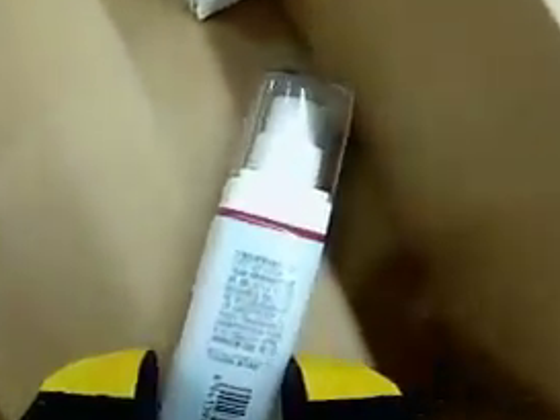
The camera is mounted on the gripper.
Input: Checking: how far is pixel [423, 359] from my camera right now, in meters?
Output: That's 0.140 m.
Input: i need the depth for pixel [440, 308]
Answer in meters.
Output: Around 0.136 m.
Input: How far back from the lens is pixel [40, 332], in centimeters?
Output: Roughly 11.6 cm.
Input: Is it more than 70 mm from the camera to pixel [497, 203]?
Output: Yes
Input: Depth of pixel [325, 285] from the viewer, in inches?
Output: 5.3 in.
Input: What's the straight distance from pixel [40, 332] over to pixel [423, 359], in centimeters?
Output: Just about 12.6 cm.
